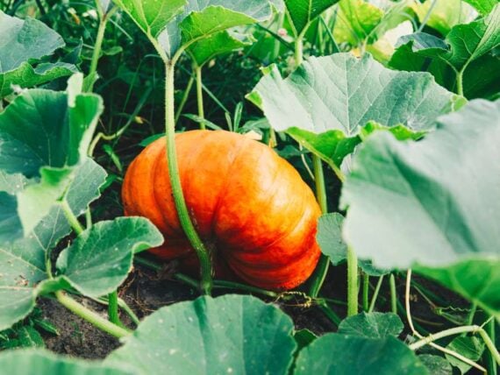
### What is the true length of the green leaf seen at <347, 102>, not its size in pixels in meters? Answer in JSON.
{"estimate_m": 0.30}

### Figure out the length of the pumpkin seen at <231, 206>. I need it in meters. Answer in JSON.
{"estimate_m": 0.31}

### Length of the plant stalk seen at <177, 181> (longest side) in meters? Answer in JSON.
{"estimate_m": 0.34}

